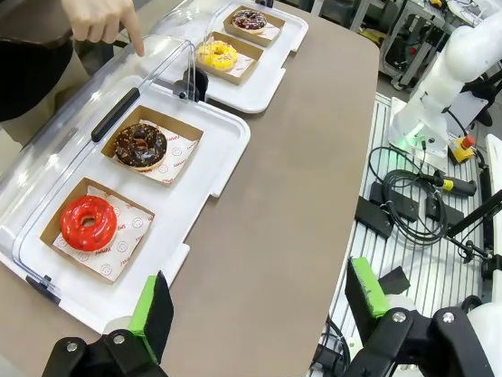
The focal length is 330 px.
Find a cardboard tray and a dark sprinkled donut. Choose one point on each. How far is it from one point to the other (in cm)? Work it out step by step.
Cardboard tray: pixel (278, 22), depth ≈ 87.7 cm
Dark sprinkled donut: pixel (248, 19), depth ≈ 81.9 cm
Gap in the image plane ≈ 9.4 cm
Depth gap = 87.7 − 81.9 = 5.8 cm
Straight-line distance = √(gap in the image plane² + depth gap²) = √(9.4² + 5.8²) = 11.0 cm
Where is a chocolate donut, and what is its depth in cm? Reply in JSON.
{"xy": [139, 144], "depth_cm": 56.1}
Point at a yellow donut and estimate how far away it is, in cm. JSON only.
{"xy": [215, 53], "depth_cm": 73.9}
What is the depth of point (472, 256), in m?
0.680
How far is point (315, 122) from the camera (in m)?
0.701
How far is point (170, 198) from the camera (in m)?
0.546
